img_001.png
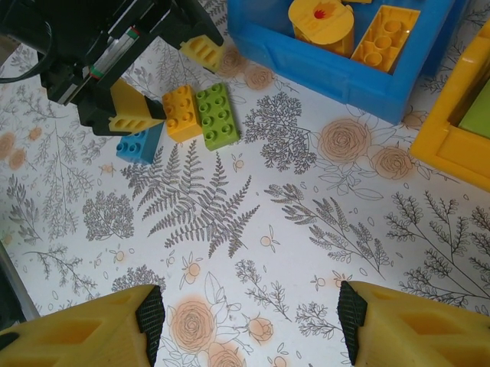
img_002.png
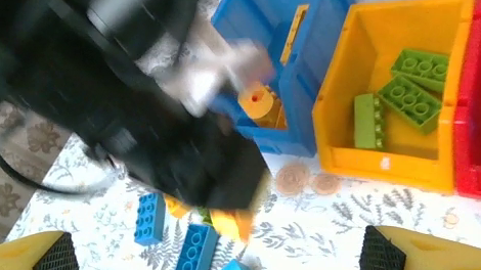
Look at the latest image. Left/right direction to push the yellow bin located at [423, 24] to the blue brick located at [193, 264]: left.
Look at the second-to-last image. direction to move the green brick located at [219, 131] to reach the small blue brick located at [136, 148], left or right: left
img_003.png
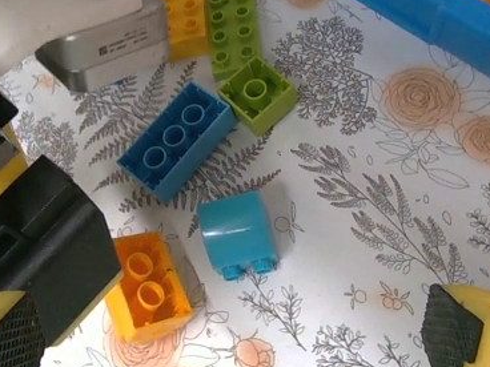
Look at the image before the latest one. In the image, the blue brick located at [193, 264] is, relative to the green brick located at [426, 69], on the left.
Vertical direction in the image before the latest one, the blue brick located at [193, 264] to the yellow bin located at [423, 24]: up.
